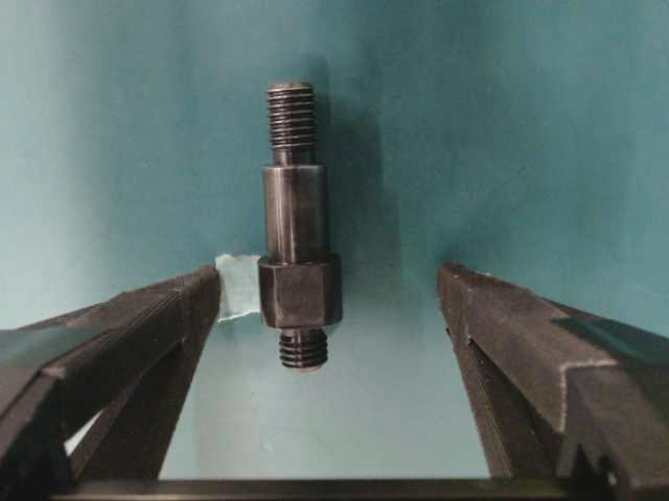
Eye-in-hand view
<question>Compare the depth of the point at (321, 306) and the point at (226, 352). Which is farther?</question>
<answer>The point at (226, 352)</answer>
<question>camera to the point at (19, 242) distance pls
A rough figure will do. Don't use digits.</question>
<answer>Seventeen centimetres</answer>
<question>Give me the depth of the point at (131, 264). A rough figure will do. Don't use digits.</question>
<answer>Seventeen centimetres</answer>
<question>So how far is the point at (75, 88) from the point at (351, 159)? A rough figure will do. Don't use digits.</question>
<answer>Seven centimetres</answer>
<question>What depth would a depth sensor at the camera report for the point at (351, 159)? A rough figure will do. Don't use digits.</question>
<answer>Sixteen centimetres</answer>
